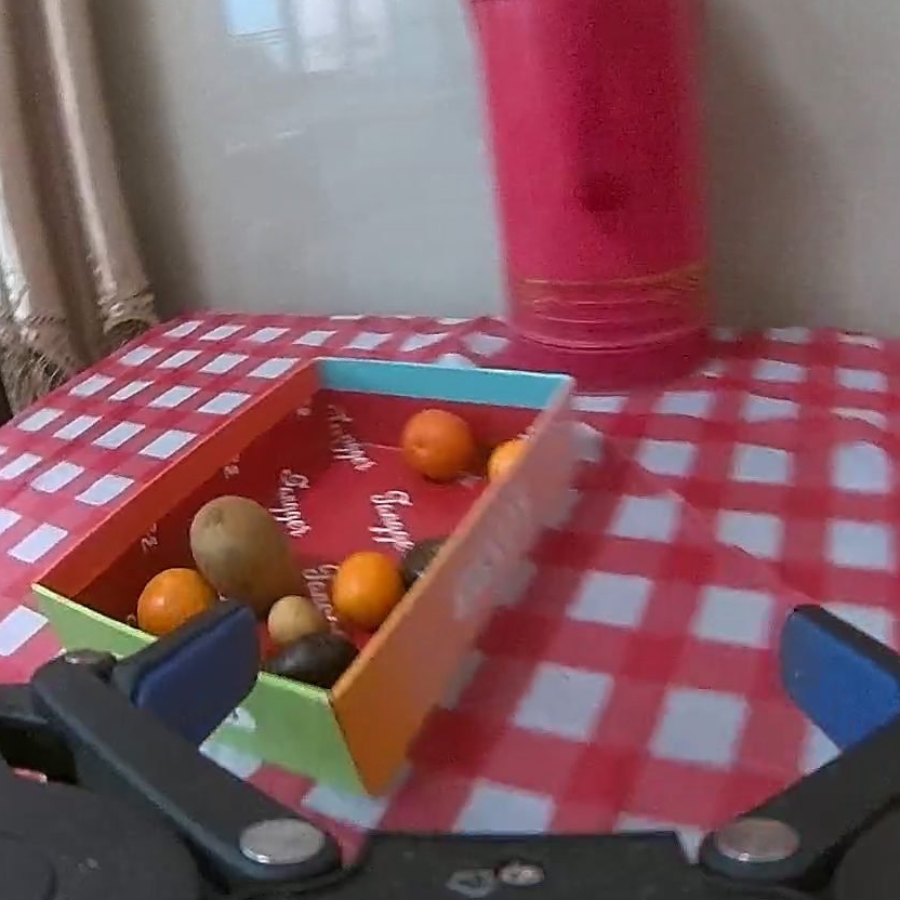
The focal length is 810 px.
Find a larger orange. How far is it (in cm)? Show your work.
Position in the image: (437, 440)
Edges: (400, 445), (475, 445)
Span in the image = 475 - 400 = 75 px
Actual span ≈ 4.1 cm
Depth = focal length · actual span / span in the image = 810 · 4.1 / 75 = 44.3 cm
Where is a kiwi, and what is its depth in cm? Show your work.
Position in the image: (239, 547)
Edges: (210, 502), (274, 603)
Span in the image = √((274 - 210)² + (603 - 502)²) = 120 px
Actual span ≈ 5.3 cm
Depth = focal length · actual span / span in the image = 810 · 5.3 / 120 = 35.8 cm
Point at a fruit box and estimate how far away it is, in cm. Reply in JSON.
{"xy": [312, 445], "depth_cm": 47.8}
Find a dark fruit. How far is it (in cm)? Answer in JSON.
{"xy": [317, 660], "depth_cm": 28.5}
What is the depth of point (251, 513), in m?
0.341
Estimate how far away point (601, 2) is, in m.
0.404
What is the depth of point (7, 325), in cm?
73.2
